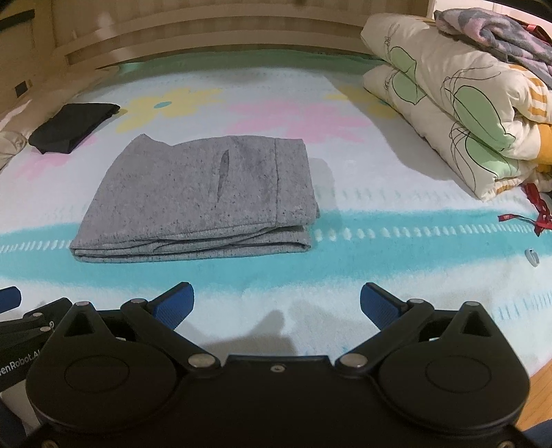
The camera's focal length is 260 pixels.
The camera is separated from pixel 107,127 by 50 centimetres.
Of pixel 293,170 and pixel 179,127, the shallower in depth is pixel 293,170.
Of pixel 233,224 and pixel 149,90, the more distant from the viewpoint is pixel 149,90.
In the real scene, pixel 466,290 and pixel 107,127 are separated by 78 centimetres, point to point.
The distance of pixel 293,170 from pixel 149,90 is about 69 centimetres.
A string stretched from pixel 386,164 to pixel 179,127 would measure 41 centimetres.
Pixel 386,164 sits 40 centimetres from the camera.
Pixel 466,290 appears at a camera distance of 25 centimetres.
